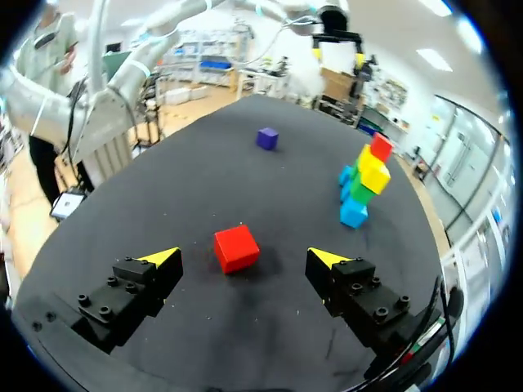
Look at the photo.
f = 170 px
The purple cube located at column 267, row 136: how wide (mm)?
~37 mm

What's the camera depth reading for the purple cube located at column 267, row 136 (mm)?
~306 mm

